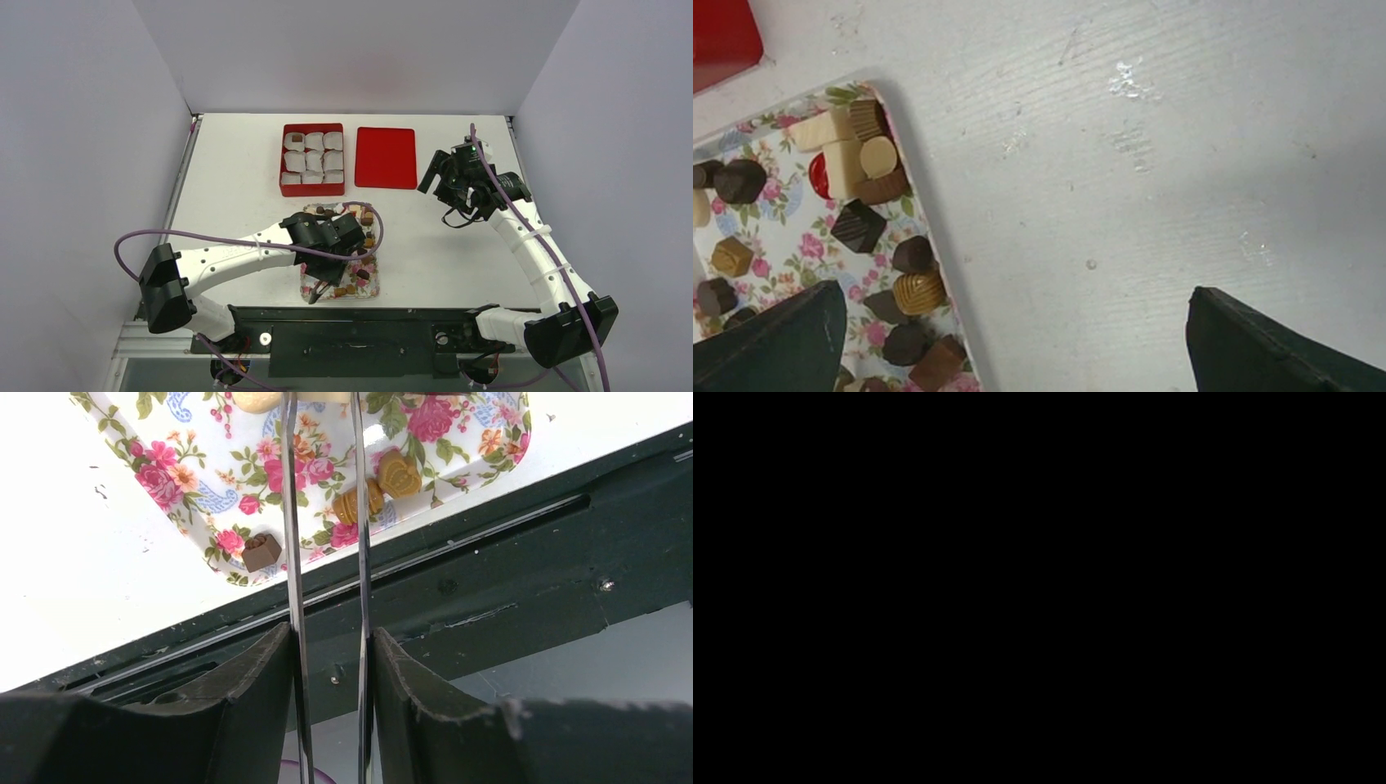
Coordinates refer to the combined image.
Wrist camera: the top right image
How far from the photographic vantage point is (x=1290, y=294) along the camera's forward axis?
32.6 centimetres

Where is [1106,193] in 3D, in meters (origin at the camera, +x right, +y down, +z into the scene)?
(0.037, -0.001, 0.348)

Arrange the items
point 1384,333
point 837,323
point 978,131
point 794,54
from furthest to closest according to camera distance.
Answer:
1. point 794,54
2. point 978,131
3. point 1384,333
4. point 837,323

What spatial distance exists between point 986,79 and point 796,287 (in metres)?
0.20

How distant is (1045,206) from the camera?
361 mm

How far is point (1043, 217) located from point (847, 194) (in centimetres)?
12.1

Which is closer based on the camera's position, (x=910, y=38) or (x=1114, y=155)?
(x=1114, y=155)

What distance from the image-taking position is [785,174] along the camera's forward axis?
0.41m

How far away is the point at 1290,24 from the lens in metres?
0.30

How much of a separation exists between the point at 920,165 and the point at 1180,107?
6.24 inches

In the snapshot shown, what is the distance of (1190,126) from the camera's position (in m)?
0.33

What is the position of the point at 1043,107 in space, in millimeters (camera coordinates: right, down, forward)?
(2, -49, 351)

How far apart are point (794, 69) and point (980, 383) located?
0.23 metres

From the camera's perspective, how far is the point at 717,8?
373mm

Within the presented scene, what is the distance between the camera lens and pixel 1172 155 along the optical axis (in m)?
0.33

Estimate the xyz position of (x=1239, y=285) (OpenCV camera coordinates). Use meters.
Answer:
(0.107, 0.048, 0.334)

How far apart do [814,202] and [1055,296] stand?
0.17 m

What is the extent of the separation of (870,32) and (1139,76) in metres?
0.17

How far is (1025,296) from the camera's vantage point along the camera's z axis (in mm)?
376

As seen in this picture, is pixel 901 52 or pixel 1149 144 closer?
pixel 1149 144

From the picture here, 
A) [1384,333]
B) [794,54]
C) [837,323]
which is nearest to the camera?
[837,323]

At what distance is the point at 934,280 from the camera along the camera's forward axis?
377mm

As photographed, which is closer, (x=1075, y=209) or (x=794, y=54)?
(x=1075, y=209)
